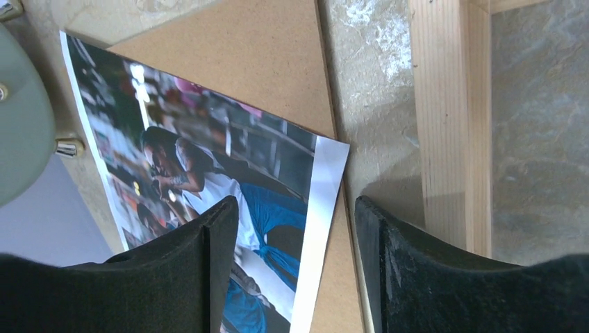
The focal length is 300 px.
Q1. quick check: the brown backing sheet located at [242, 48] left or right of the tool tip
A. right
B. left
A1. B

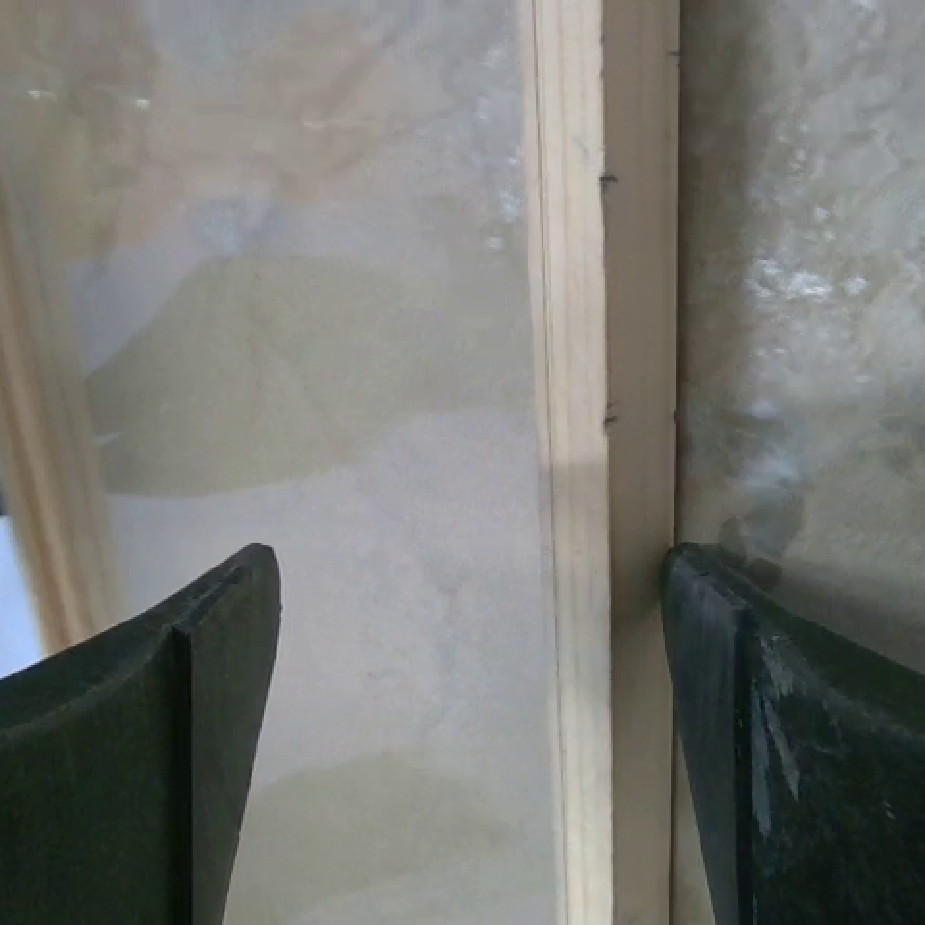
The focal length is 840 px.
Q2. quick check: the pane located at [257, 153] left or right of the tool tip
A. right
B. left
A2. B

